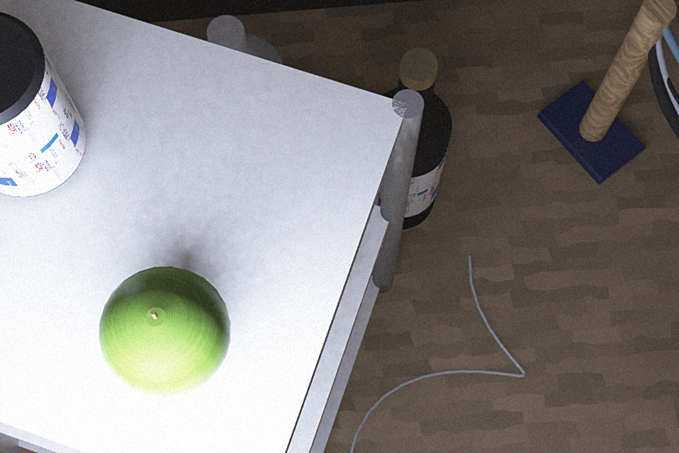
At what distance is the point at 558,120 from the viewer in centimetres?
114.8

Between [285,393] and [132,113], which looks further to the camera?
[132,113]

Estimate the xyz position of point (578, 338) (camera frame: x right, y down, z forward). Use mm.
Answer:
(244, 115, 1085)

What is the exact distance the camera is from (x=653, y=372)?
107.4 centimetres

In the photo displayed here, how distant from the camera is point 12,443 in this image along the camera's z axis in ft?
3.335

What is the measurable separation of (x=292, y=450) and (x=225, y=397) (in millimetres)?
210

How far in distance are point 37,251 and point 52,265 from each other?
0.52 inches

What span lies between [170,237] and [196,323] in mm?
99

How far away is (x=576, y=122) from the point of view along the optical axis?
1.147m

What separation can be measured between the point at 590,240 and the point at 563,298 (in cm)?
7.1

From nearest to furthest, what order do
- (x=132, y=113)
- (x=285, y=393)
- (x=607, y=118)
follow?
(x=285, y=393) < (x=132, y=113) < (x=607, y=118)

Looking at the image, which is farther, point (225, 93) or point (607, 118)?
point (607, 118)

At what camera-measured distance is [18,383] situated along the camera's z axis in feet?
2.087

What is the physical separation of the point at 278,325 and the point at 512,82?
0.619 meters

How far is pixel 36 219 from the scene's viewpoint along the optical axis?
0.670m

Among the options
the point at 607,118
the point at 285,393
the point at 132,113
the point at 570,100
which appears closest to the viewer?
the point at 285,393

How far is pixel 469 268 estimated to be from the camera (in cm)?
110.7

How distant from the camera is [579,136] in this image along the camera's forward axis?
1.142 meters

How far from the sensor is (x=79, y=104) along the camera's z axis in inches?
27.39

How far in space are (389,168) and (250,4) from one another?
0.774 m

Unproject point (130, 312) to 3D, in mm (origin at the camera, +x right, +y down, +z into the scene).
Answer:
(-114, 47, 581)

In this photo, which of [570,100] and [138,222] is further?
[570,100]

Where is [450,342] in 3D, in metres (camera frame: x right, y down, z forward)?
(0.113, 0.118, 1.084)
